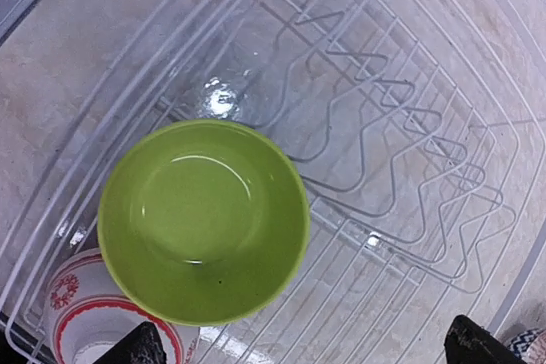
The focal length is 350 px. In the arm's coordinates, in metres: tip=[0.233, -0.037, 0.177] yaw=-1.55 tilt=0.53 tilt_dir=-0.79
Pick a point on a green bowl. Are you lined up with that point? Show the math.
Green bowl: at (203, 213)
Where the gripper would land: (222, 233)
Gap right in the image ≈ -0.011 m
Gap up in the image ≈ 0.013 m
Image right, in the arm's axes = (cos(yaw), sin(yaw)) = (cos(-1.55), sin(-1.55)) = (0.021, -1.000)
Image up, in the arm's axes = (-sin(yaw), cos(yaw)) = (1.000, 0.021)
Move = gap right × image right + gap up × image up = -0.011 × (0.021, -1.000) + 0.013 × (1.000, 0.021) = (0.013, 0.011) m
Target = tip + move = (0.233, -0.037) + (0.013, 0.011) = (0.246, -0.026) m
Length of the move = √(0.013² + 0.011²) = 0.017 m
Lined up (within 0.02 m)? 0.017 < 0.02, so yes
